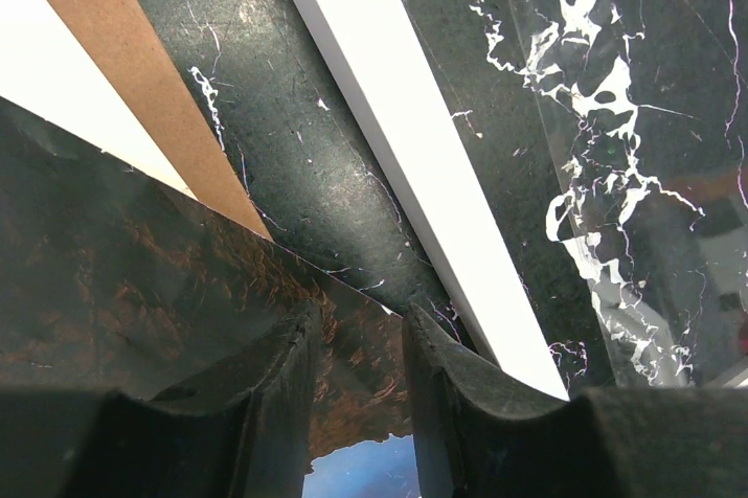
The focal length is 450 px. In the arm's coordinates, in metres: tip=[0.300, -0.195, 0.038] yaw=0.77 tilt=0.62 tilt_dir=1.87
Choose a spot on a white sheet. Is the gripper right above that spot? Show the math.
White sheet: at (25, 73)
Spot straight below the gripper: (351, 297)
Error right in the image ≈ -0.087 m
Error up in the image ≈ 0.072 m
Image right, in the arm's axes = (cos(yaw), sin(yaw)) = (cos(0.77), sin(0.77)) = (0.718, 0.696)
Image up, in the arm's axes = (-sin(yaw), cos(yaw)) = (-0.696, 0.718)
Move = error right · image right + error up · image up = -0.087 · (0.718, 0.696) + 0.072 · (-0.696, 0.718) = (-0.113, -0.009) m
New position = tip + move = (0.300, -0.195) + (-0.113, -0.009) = (0.187, -0.204) m
Length of the move = √((-0.113)² + (-0.009)²) = 0.113 m
Lined up (within 0.02 m)? 0.113 ≥ 0.02, so no
